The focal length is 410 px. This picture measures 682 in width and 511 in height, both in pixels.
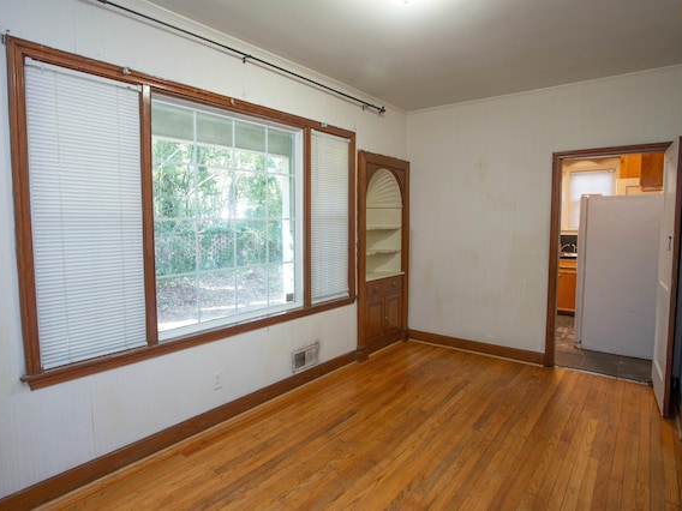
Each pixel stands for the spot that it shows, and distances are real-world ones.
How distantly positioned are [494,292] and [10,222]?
4.25 meters

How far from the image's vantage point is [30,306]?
2.01 metres

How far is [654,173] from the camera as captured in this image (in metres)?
5.38

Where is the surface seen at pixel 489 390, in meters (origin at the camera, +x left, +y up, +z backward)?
(-1.30, -1.19, -3.67)

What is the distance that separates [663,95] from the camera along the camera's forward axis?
3620 mm

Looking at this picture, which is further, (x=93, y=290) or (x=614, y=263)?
(x=614, y=263)

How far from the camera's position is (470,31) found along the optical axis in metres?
2.84

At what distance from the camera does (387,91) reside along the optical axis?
13.8ft

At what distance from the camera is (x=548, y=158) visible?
13.8 feet

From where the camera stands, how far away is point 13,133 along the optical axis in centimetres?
192

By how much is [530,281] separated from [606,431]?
1.70m

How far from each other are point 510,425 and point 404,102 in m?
3.38

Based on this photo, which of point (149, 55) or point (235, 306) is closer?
point (149, 55)

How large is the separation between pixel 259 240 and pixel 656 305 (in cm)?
383

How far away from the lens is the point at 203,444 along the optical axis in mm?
2698

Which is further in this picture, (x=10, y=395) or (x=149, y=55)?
(x=149, y=55)

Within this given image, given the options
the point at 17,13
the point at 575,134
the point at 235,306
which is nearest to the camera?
the point at 17,13

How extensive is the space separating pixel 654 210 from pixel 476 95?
2.25 meters

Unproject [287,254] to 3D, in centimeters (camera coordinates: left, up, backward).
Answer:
(48, 1, -362)

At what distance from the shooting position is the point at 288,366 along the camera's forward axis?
11.6 ft

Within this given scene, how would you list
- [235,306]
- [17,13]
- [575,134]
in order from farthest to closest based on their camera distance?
[575,134] > [235,306] > [17,13]

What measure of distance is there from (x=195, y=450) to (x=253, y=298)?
1.17 meters

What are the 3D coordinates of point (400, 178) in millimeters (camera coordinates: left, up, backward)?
(-705, 924, -4940)
